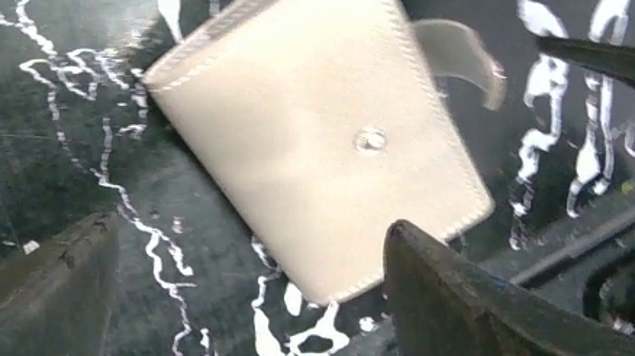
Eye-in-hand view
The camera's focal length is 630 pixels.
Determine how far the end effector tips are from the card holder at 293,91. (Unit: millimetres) approx. 47 mm
